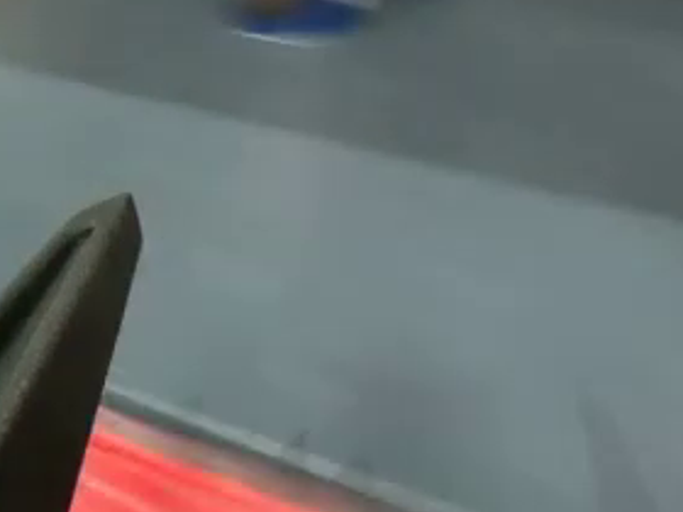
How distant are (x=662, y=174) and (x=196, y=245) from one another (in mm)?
165

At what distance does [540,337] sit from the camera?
22.5 cm

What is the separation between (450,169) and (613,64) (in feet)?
0.354

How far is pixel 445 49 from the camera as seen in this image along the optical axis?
0.350 m

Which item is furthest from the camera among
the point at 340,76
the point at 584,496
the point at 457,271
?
the point at 340,76

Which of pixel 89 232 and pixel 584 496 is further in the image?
pixel 584 496

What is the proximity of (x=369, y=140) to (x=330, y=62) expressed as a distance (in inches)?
2.47

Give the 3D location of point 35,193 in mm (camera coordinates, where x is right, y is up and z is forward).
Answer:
(-107, 22, 290)

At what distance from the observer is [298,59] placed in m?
0.349

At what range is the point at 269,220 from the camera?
26.9cm

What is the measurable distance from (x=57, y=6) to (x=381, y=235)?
0.248 m

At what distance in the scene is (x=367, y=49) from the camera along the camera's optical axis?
353 mm

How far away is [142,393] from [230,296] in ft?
0.132

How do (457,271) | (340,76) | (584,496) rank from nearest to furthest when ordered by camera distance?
1. (584,496)
2. (457,271)
3. (340,76)

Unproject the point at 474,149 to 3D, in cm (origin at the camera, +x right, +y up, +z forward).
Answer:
(5.0, 3.9, 29.4)

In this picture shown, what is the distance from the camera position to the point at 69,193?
0.947 ft

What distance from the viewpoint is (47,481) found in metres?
0.091

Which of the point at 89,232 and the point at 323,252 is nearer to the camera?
the point at 89,232

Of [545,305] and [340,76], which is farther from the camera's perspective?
[340,76]

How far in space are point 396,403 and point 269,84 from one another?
174mm

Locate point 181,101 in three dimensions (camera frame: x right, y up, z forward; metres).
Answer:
(-0.064, 0.064, 0.332)

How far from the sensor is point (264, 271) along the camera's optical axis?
9.87 inches

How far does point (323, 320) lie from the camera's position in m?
0.234
